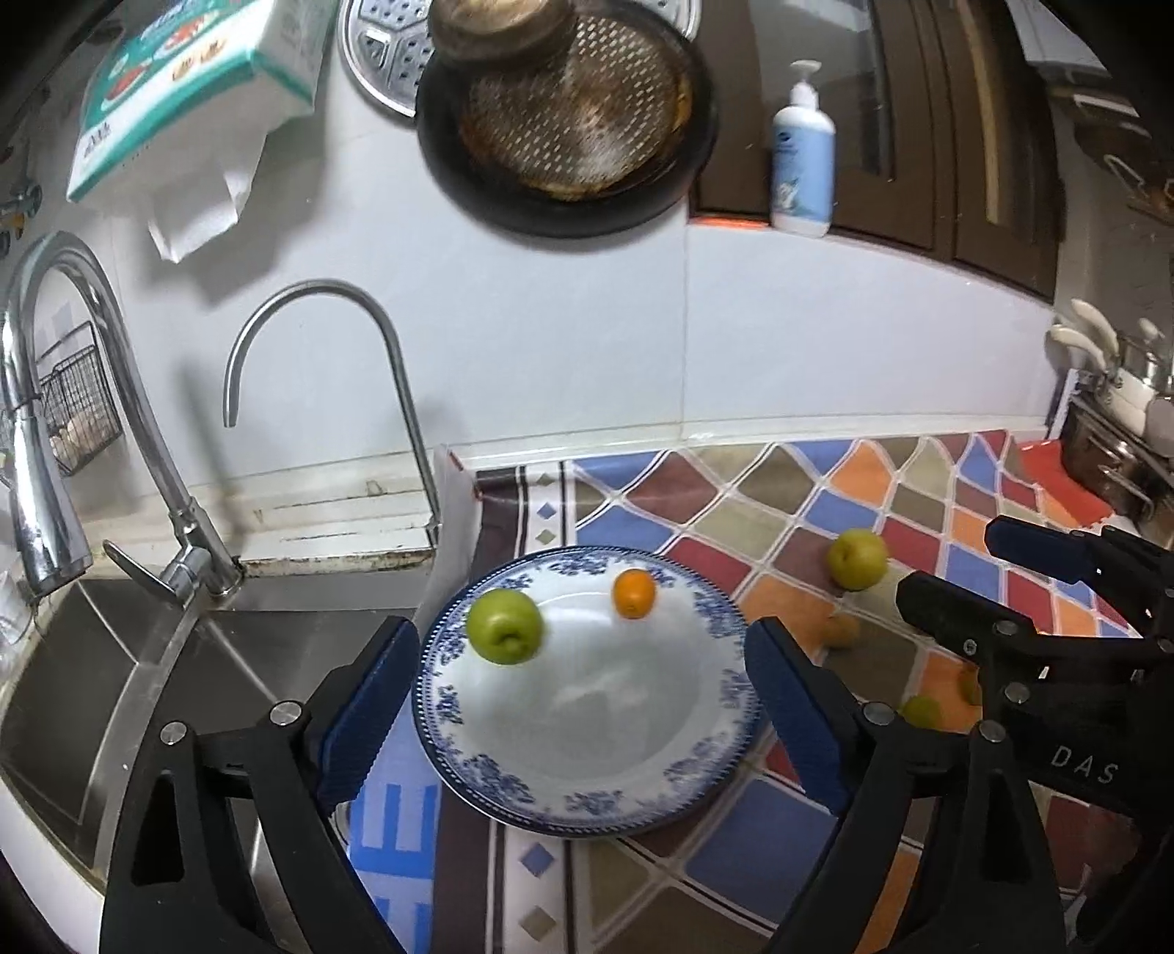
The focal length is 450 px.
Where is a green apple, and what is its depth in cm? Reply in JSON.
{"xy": [503, 624], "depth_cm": 26.1}
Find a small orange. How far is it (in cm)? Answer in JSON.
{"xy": [633, 591], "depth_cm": 29.8}
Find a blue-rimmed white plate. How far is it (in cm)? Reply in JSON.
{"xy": [609, 733], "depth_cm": 23.6}
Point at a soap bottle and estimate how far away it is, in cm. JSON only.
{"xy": [789, 194], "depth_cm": 31.5}
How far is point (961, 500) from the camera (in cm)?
38.9
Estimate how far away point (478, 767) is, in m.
0.212
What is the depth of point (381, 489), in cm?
41.8
